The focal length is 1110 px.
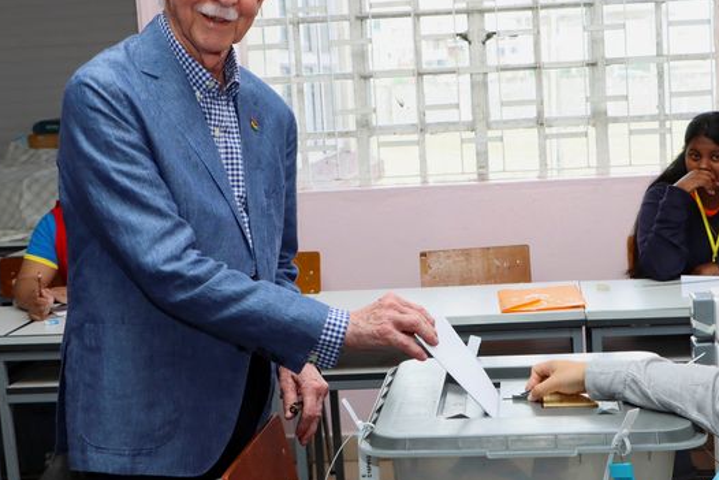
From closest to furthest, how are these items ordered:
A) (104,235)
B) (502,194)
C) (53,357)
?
(104,235), (53,357), (502,194)

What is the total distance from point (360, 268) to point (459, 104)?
0.82 meters

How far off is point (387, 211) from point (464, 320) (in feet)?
4.71

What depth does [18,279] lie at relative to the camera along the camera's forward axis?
3.67m

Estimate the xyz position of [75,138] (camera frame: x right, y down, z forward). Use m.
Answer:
(-0.40, -0.14, 1.57)

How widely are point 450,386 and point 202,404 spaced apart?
1.25ft

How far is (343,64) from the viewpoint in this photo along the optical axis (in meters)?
4.67

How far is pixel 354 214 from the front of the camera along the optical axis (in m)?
4.52

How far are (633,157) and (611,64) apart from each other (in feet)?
1.30

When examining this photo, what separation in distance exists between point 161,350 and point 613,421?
0.65 m

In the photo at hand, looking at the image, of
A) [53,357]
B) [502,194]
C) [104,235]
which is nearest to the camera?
[104,235]

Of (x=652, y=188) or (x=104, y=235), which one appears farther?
(x=652, y=188)

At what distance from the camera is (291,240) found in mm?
2015

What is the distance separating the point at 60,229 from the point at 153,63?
2.14 meters

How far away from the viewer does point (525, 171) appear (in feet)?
15.3

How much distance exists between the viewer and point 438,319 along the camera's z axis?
161cm

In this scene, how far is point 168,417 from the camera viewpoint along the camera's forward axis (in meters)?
1.64

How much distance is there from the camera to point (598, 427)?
150 cm

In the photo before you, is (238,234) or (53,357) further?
(53,357)

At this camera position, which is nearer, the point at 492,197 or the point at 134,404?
the point at 134,404

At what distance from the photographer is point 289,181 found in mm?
1932

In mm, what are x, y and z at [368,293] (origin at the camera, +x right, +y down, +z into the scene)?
(31, 181, 3759)

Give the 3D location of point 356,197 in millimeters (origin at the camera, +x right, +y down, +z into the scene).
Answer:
(-13, -173, 4520)
